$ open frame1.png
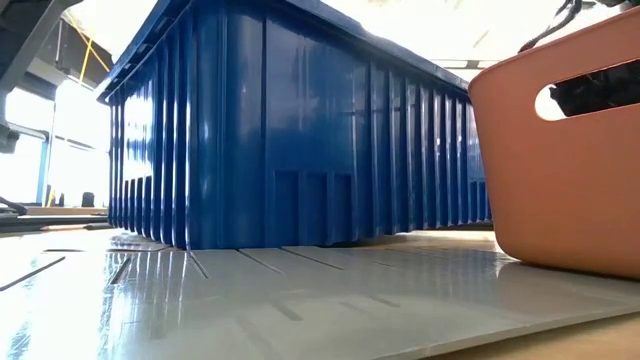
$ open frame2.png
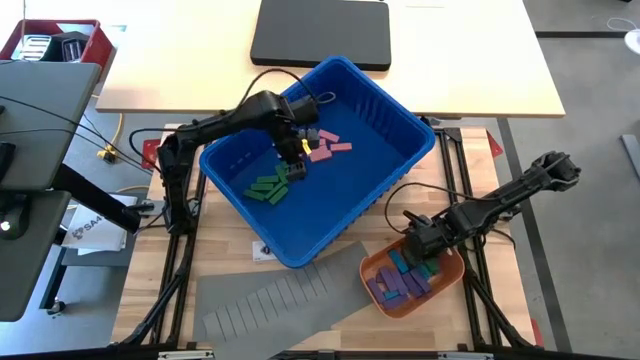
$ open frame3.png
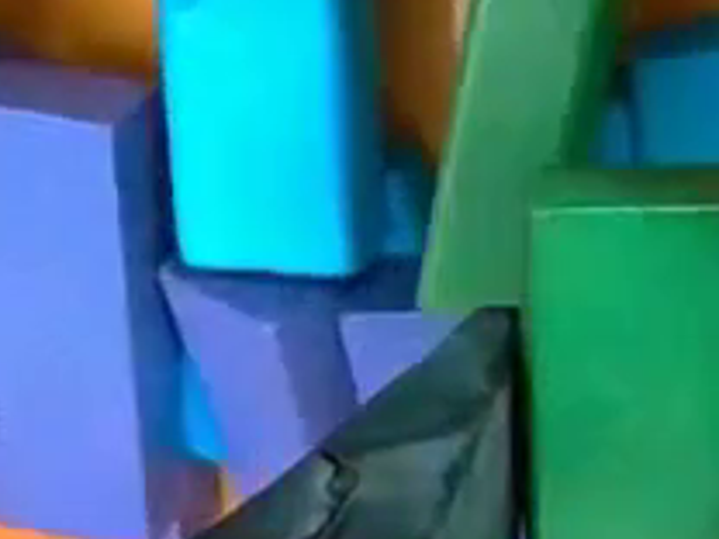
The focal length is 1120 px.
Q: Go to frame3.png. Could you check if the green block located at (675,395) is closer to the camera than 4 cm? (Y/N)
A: N
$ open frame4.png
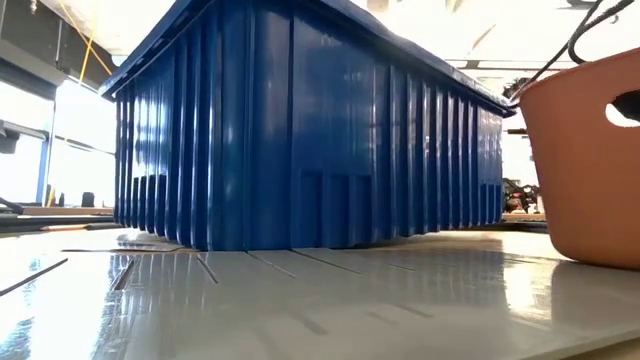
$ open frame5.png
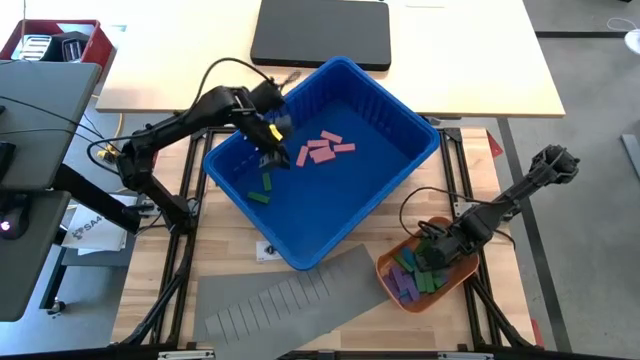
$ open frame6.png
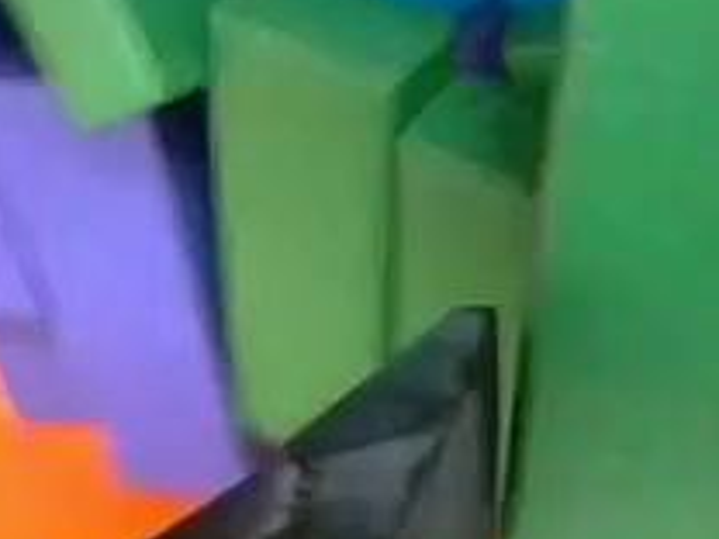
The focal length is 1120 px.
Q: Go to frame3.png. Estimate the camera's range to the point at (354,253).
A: 14.9 cm
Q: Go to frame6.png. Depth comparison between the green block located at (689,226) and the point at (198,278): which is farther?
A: the point at (198,278)
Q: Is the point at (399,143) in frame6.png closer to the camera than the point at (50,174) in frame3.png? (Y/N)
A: Y
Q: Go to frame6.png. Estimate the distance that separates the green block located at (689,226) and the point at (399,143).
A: 4.8 cm
